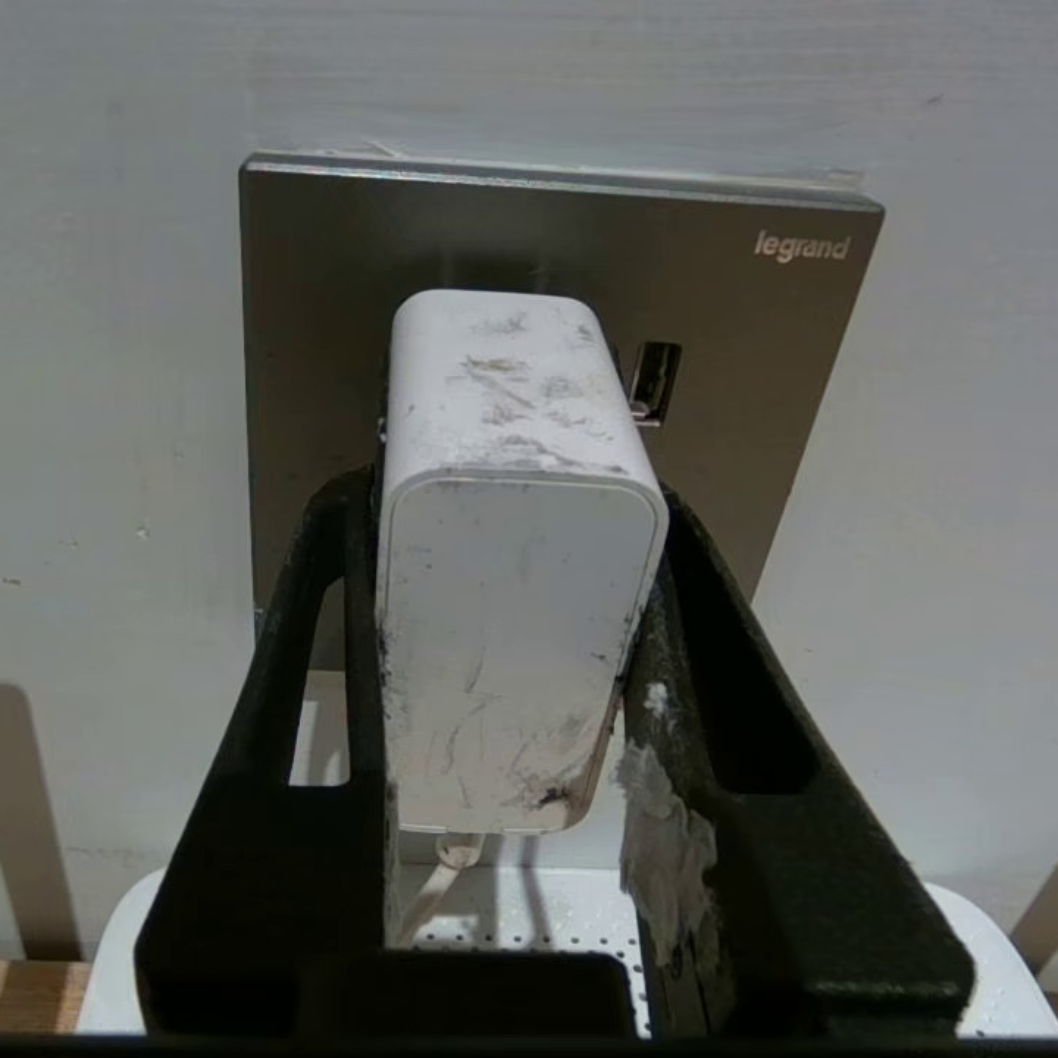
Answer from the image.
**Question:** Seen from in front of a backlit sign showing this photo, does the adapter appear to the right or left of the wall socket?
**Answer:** right

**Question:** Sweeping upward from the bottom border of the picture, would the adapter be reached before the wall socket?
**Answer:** yes

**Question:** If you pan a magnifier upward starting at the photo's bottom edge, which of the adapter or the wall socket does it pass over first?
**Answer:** the adapter

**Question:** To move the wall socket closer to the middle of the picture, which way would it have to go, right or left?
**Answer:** right

